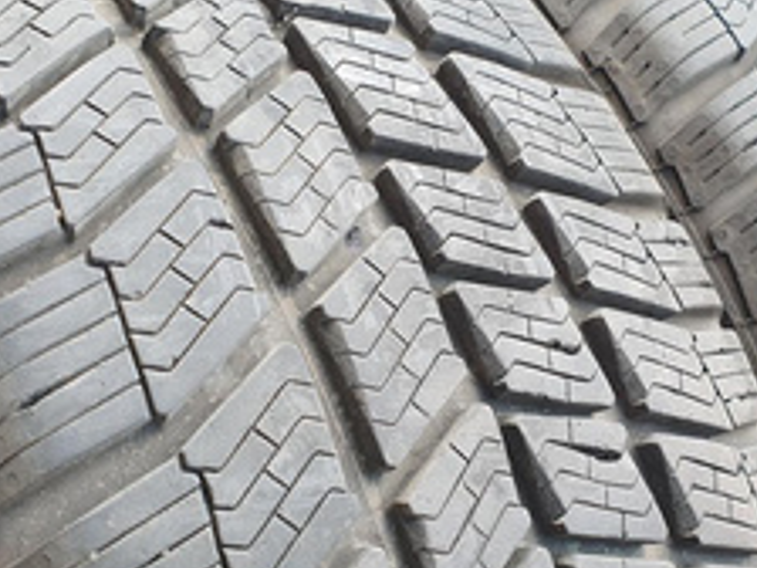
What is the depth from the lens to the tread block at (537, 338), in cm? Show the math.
Edges: (441, 296), (612, 404)
Physical size across the line of sight ≈ 4.2 cm
Size in the image = √((612 − 441)² + (404 − 296)²) = 202 px
Focal length ≈ 1140 px
Distance = focal length × physical size / size in the image = 1140 × 4.2 / 202 = 23.7 cm
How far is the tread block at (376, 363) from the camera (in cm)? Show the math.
Edges: (395, 228), (378, 470)
Physical size across the line of sight ≈ 4.7 cm
Size in the image = √((395 − 378)² + (470 − 228)²) = 243 px
Distance = focal length × physical size / size in the image = 1140 × 4.7 / 243 = 22.0 cm
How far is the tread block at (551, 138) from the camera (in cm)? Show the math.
Edges: (441, 63), (662, 199)
Physical size across the line of sight ≈ 6.4 cm
Size in the image = √((662 − 441)² + (199 − 63)²) = 259 px
Distance = focal length × physical size / size in the image = 1140 × 6.4 / 259 = 28.2 cm
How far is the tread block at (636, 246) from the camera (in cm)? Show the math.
Edges: (529, 202), (721, 310)
Physical size across the line of sight ≈ 5.3 cm
Size in the image = √((721 − 529)² + (310 − 202)²) = 220 px
Distance = focal length × physical size / size in the image = 1140 × 5.3 / 220 = 27.5 cm
